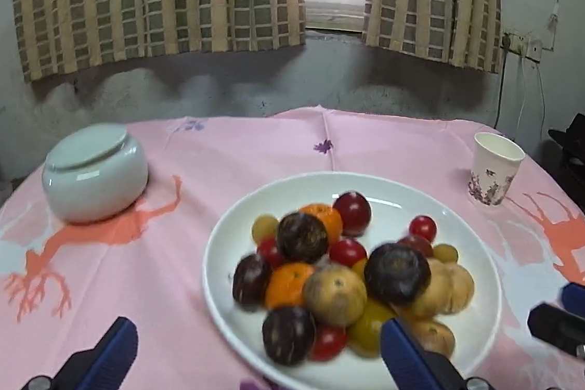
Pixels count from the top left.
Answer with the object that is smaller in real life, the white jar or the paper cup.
The paper cup
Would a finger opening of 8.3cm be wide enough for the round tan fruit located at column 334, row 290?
Yes
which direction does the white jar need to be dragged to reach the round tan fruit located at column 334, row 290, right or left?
Right
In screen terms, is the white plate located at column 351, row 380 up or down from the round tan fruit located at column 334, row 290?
Down
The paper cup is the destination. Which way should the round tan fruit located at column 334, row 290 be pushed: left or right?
Right
